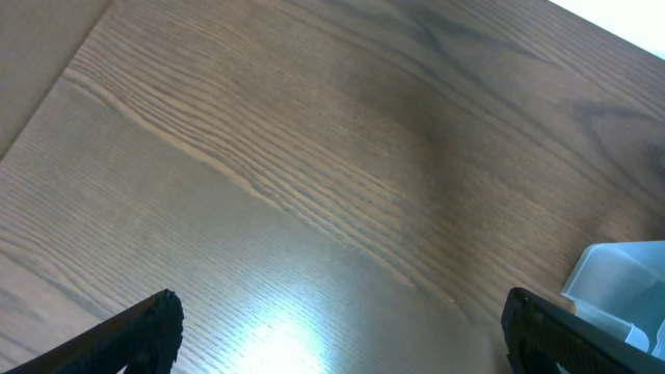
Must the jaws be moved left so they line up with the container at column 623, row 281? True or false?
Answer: false
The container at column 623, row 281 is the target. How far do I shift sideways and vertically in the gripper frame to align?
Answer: right: 11.4 inches / down: 6.2 inches
